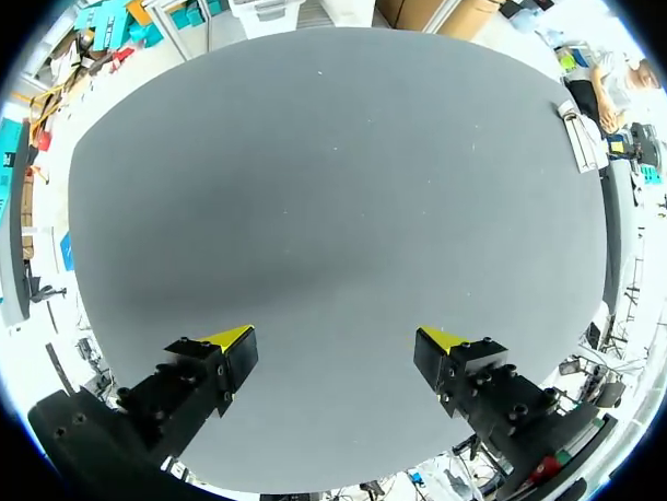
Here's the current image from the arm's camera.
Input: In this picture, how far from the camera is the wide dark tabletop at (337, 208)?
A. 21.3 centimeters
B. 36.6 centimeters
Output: A
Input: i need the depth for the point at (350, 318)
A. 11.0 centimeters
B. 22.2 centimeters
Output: B
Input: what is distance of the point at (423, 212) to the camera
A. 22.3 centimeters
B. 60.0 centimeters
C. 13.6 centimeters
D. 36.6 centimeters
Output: A
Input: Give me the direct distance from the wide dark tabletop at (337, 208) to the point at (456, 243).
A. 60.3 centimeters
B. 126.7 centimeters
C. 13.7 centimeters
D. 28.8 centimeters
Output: C
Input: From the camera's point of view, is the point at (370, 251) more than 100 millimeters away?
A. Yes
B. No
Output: A
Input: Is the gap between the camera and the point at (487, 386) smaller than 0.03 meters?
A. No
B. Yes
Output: A
